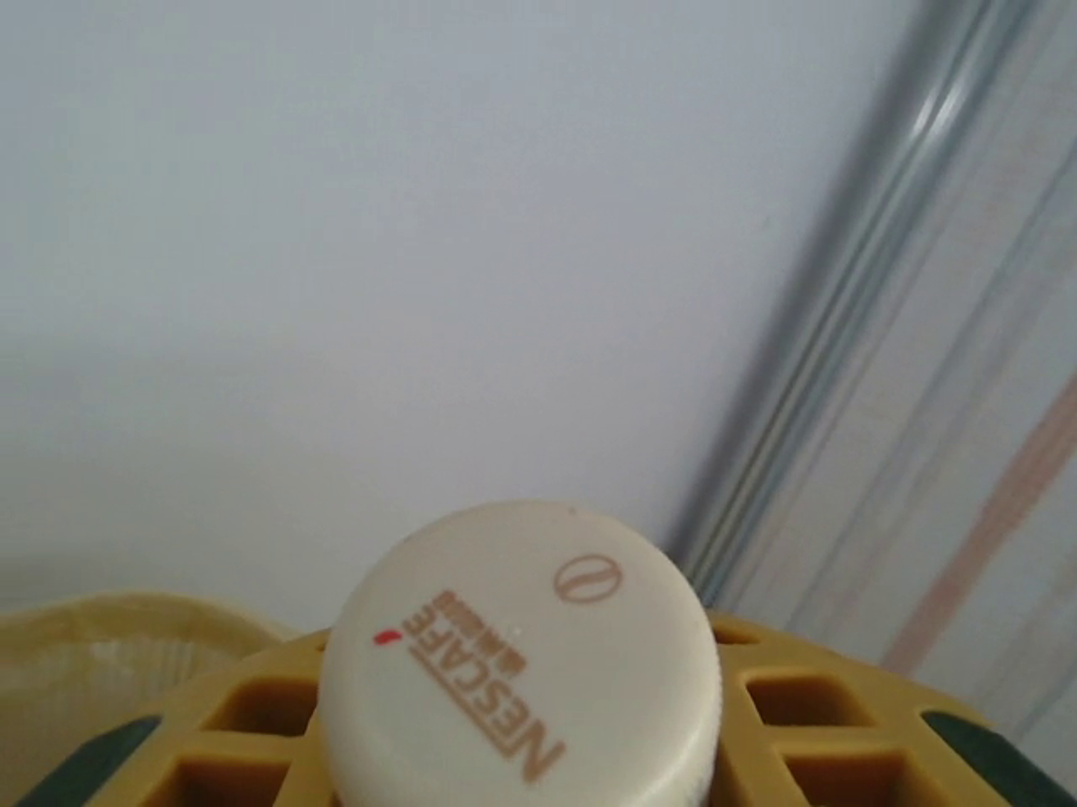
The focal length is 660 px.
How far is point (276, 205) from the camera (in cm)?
42.5
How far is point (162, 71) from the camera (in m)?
0.355
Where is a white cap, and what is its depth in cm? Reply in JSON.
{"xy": [599, 664], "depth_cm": 5.3}
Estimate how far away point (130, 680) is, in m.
0.295
